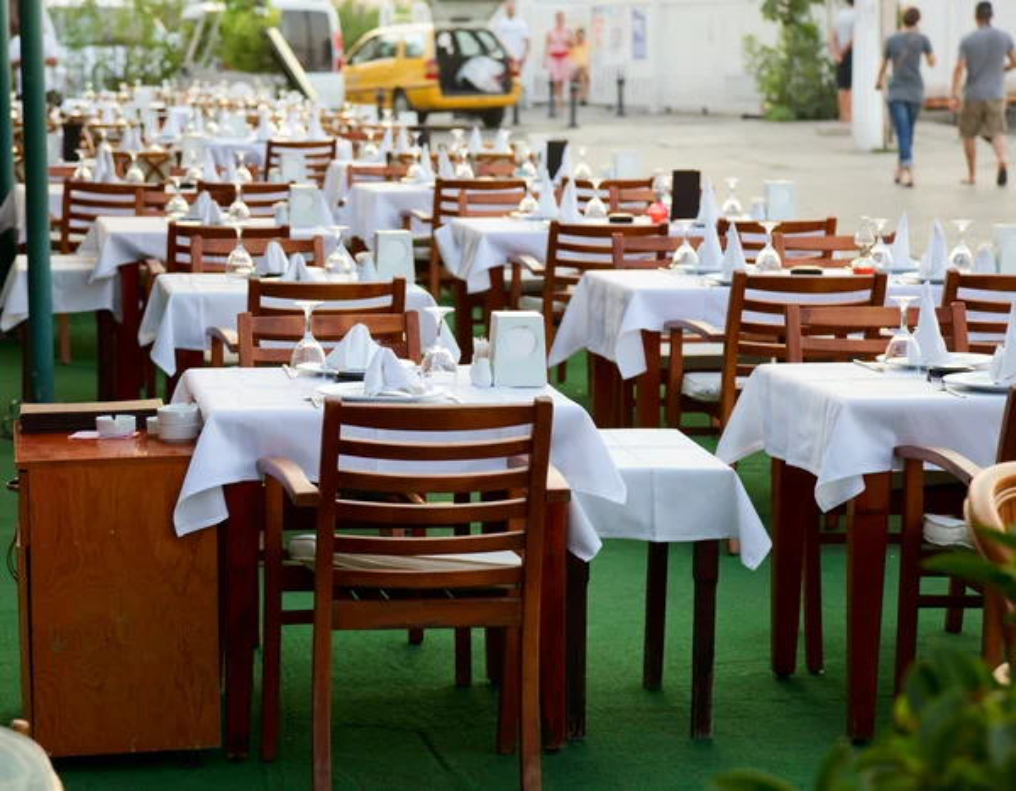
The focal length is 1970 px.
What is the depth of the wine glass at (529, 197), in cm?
932.0
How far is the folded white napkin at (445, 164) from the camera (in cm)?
1145.3
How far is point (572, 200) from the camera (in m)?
9.12
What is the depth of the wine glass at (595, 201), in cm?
904.3
